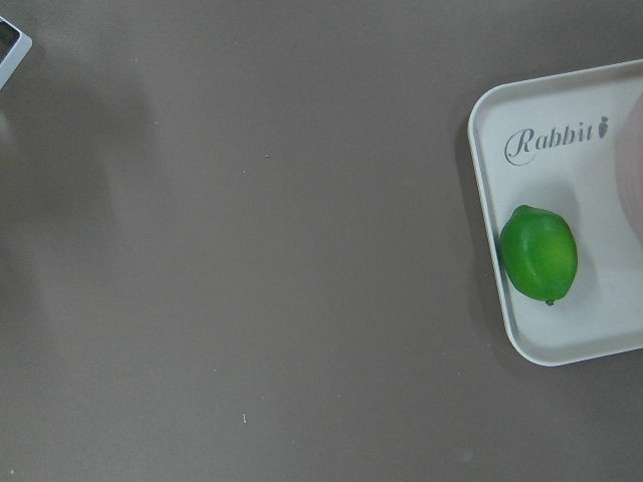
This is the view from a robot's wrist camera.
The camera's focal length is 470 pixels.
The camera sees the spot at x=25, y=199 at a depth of 365 mm.
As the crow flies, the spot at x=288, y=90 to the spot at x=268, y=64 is 26 mm.
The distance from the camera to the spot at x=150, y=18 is 367 mm.
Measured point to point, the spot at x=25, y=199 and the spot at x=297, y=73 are 236 mm apart.
